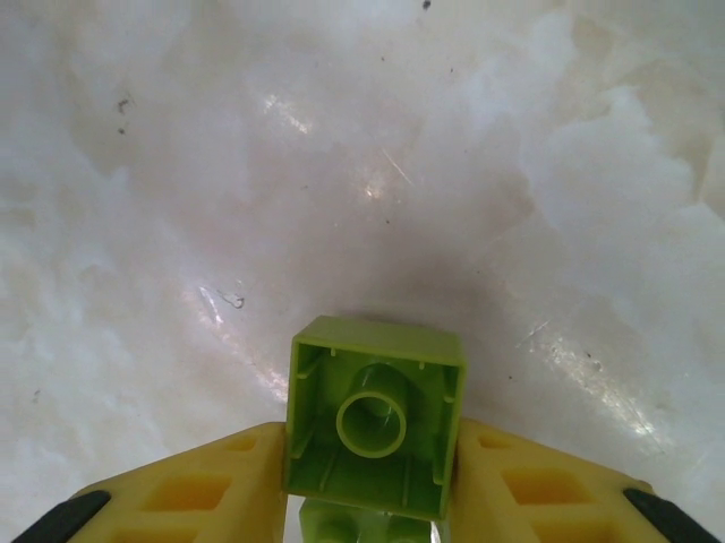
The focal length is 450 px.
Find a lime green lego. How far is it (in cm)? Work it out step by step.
Location: (376, 387)
Edges: (288, 406), (456, 427)
Span in pixels = sqrt((456 - 288)**2 + (427 - 406)**2) = 169 px
True span ~ 3.2 cm
Depth = focal length * true span / span in pixels = 450 * 3.2 / 169 = 8.5 cm
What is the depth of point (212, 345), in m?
0.12
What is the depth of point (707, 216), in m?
0.10
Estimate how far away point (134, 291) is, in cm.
12.0
